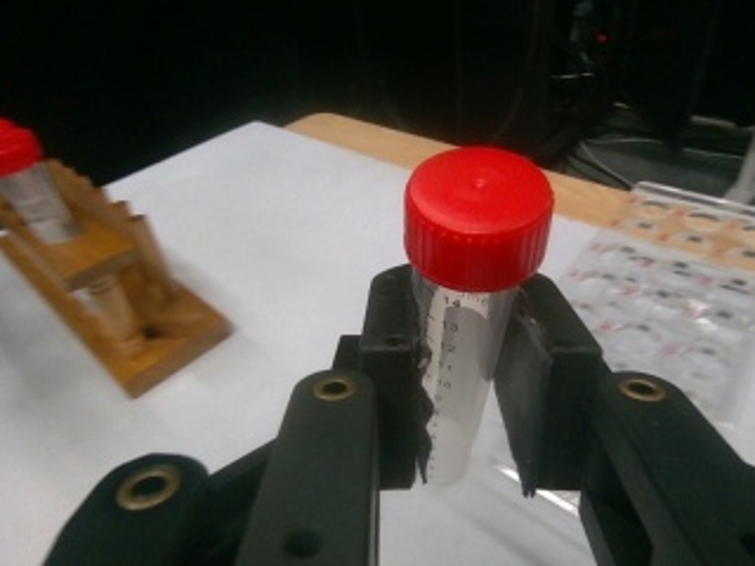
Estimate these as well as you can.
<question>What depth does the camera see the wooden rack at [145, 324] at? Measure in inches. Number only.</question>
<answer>12.2</answer>
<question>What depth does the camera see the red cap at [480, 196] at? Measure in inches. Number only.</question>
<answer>2.3</answer>
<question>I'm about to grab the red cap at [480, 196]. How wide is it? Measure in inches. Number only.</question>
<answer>0.7</answer>
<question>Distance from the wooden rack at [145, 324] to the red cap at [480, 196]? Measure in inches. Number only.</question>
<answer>11.9</answer>
